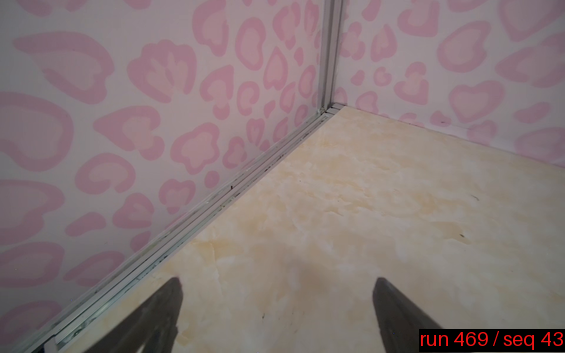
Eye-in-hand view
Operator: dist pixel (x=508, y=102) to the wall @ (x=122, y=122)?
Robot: 0.603 m
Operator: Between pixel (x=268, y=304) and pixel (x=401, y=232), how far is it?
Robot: 0.190 m
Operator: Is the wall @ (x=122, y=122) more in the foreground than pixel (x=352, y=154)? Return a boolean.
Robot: True
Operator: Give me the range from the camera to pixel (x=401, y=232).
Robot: 0.261 m
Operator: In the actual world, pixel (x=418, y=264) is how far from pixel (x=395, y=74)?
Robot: 0.375 m
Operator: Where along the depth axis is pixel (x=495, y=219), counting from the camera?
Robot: 0.262 m
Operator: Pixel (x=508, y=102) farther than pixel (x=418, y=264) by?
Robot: 0.113 m
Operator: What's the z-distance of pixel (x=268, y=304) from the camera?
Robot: 0.216 m
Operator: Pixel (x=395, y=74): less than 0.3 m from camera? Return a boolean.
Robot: False
